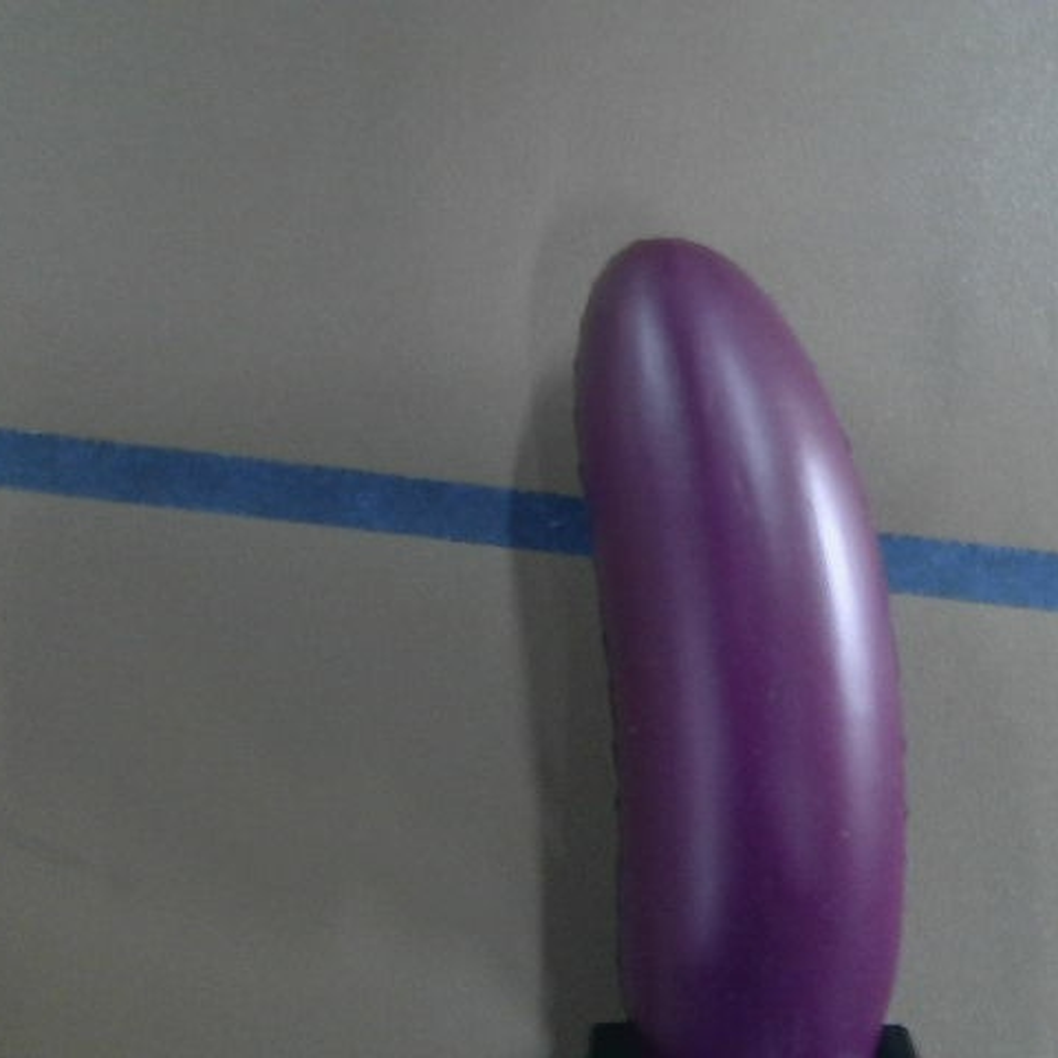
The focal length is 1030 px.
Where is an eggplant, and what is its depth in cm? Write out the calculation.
Location: (737, 563)
Edges: (608, 660), (892, 637)
Size in the image = √((892 − 608)² + (660 − 637)²) = 285 px
Actual size ≈ 4.1 cm
Distance from the camera = focal length × actual size / size in the image = 1030 × 4.1 / 285 = 14.8 cm
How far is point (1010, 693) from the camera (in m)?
0.18
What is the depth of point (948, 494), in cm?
18.0
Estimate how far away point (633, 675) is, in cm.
14.7
